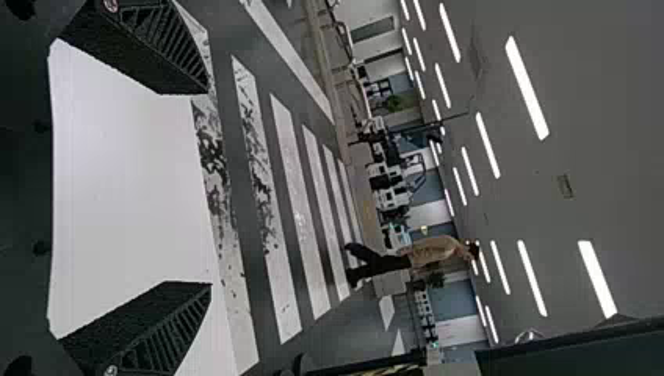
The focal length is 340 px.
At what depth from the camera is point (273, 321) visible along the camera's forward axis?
7.459 feet

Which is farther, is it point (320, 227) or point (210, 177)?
point (320, 227)

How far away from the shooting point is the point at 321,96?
632.2 centimetres

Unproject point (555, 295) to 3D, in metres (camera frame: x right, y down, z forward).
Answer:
(3.136, 1.569, 4.857)

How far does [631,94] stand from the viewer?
233.9 centimetres

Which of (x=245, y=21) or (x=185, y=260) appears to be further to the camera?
(x=245, y=21)

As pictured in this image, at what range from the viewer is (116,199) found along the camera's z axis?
1.343ft

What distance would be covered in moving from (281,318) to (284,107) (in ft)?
7.676

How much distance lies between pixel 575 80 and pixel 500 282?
6.677 meters

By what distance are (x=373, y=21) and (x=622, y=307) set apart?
12974 mm

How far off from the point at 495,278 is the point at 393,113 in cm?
852.4

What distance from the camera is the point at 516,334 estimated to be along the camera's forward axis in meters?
8.071

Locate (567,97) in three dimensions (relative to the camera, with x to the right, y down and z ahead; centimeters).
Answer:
(214.2, -82.5, 313.7)

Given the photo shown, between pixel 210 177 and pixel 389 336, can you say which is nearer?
pixel 210 177

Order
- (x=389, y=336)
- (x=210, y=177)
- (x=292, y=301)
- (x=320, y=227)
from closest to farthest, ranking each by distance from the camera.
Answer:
(x=210, y=177) < (x=292, y=301) < (x=320, y=227) < (x=389, y=336)

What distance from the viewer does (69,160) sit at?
0.364 metres

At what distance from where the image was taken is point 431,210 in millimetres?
14983

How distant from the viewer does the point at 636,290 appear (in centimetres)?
286.5

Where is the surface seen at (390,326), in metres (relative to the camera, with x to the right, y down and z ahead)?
(1.098, 2.889, 6.987)

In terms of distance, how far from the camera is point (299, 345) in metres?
2.571

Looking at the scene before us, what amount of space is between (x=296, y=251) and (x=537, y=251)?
4.009m

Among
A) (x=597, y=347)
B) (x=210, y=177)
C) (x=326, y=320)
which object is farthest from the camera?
(x=326, y=320)

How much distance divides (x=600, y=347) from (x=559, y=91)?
9.177 ft
